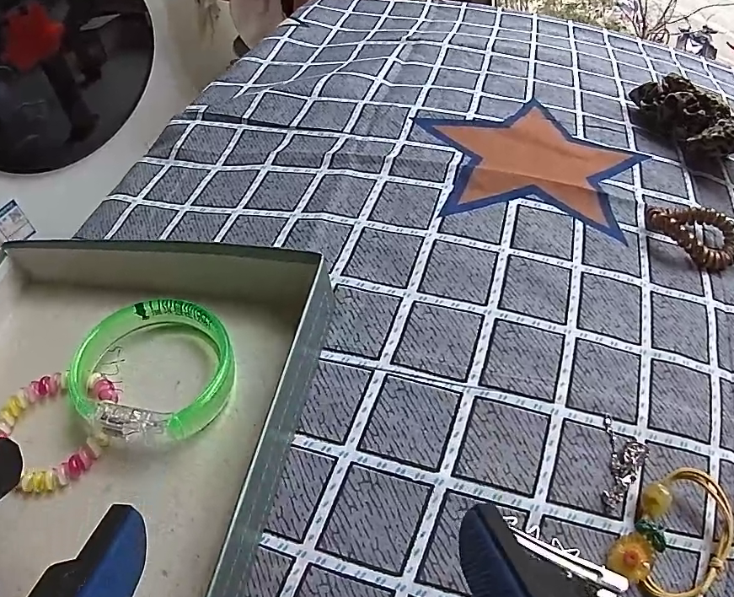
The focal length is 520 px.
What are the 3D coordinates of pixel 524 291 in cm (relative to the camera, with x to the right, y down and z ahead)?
(7.8, -0.5, 24.8)

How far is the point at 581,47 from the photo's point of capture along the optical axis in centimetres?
44.2

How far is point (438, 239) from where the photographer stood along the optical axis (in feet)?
0.89

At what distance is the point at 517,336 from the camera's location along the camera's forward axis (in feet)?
0.75

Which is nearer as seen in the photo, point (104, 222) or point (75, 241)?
point (75, 241)

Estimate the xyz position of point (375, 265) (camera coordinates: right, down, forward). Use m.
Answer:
(0.004, -0.017, 0.266)

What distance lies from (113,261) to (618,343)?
25.9 centimetres

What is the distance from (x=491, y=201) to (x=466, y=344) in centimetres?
10.2

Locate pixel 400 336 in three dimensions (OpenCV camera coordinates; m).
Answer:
(0.015, 0.017, 0.235)

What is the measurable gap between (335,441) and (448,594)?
7.6cm

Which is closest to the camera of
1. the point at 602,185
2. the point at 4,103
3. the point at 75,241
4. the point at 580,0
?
the point at 75,241

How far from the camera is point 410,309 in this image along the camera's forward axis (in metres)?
0.24

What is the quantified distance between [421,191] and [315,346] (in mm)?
126

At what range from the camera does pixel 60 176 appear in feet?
3.28

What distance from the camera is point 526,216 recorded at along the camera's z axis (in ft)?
0.93

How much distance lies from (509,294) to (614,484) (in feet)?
0.34

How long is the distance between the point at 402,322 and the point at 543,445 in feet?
0.28

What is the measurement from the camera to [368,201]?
0.30 metres

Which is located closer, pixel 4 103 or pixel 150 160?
pixel 150 160

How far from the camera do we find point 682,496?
175 mm

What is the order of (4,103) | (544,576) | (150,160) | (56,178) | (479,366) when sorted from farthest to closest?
1. (56,178)
2. (4,103)
3. (150,160)
4. (479,366)
5. (544,576)

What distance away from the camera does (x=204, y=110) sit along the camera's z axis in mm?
373
